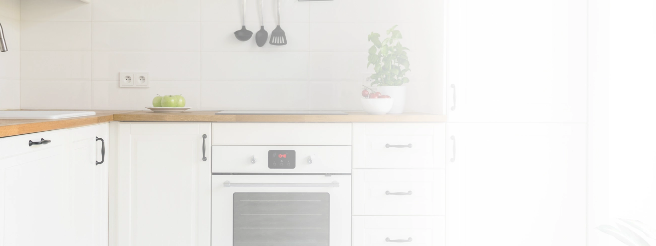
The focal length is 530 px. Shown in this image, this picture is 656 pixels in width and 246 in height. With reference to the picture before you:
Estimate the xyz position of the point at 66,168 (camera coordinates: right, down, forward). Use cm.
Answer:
(-81, 14, 159)

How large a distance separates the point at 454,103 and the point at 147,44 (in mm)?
1513

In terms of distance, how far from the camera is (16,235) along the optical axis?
1.29m

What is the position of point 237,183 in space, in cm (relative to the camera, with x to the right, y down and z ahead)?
(-35, 23, 206)

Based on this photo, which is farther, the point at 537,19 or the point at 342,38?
the point at 342,38

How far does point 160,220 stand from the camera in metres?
2.03

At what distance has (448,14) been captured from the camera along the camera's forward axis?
7.14 ft

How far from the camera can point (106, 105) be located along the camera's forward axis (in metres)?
2.62

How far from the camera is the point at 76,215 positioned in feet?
5.56

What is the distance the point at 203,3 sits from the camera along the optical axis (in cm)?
264

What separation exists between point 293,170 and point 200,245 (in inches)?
18.5

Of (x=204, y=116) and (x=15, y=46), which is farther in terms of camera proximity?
(x=15, y=46)

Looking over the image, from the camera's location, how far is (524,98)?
2.13 m

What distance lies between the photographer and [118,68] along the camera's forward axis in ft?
8.59

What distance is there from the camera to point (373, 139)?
2108 mm

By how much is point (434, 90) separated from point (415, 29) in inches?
18.8

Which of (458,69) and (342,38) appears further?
(342,38)

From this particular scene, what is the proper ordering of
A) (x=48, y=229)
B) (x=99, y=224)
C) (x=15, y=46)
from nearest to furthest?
1. (x=48, y=229)
2. (x=99, y=224)
3. (x=15, y=46)

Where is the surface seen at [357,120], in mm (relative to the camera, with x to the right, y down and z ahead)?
(109, -9, 2081)

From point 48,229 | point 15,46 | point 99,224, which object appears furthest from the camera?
point 15,46

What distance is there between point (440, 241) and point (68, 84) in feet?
6.32

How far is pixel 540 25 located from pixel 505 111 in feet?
1.15

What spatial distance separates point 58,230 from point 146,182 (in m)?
0.49
